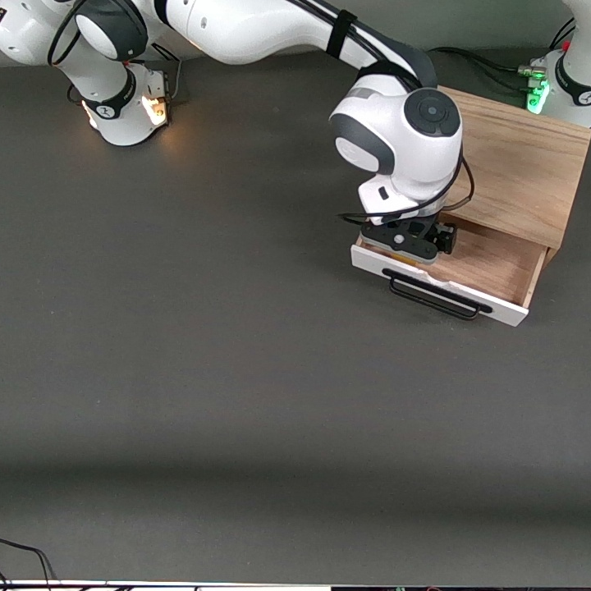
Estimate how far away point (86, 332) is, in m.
1.109
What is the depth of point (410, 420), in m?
1.020
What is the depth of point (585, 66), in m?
1.063
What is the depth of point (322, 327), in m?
1.092
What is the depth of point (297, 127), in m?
1.255
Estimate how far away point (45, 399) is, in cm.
105.9
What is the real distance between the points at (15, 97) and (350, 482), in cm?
122.8
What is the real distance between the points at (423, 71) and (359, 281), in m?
0.500
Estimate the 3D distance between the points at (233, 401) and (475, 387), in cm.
47.2
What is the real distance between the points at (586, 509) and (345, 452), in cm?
43.7
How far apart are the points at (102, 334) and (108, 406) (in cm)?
15.4
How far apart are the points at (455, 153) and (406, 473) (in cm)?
60.0
